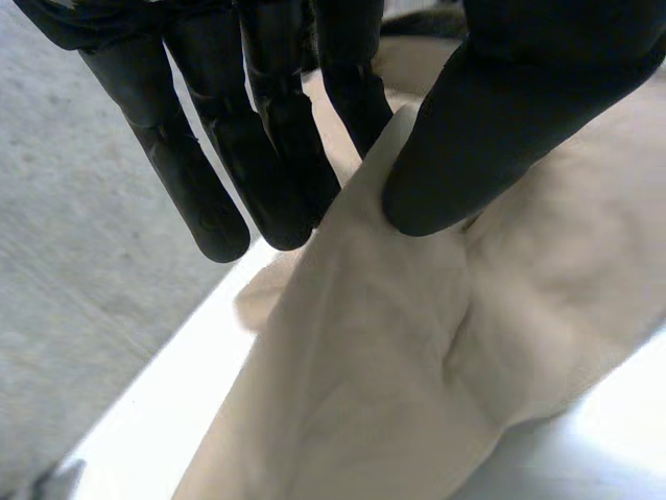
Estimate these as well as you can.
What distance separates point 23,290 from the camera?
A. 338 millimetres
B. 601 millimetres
B
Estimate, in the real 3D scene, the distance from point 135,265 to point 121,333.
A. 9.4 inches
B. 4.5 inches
B
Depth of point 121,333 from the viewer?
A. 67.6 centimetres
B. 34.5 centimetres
A
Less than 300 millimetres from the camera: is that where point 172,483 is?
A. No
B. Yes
A
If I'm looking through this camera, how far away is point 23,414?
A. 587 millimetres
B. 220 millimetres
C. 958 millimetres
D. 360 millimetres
A
